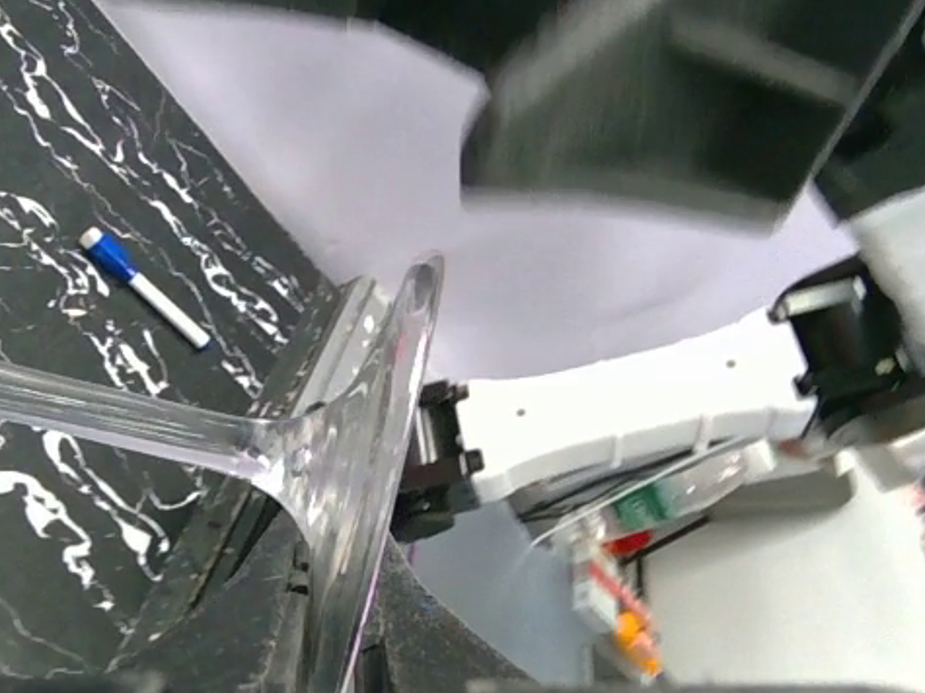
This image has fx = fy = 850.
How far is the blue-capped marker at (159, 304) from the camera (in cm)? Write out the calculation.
Real size ≈ 10.7 cm
Endpoints: (87, 232), (202, 347)
Apparent size = √((202 - 87)² + (347 - 232)²) = 163 px
Distance from the camera = focal length · real size / apparent size = 850 · 10.7 / 163 = 55.8 cm
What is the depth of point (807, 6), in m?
0.133
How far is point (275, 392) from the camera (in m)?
0.639
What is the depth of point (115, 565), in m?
0.466
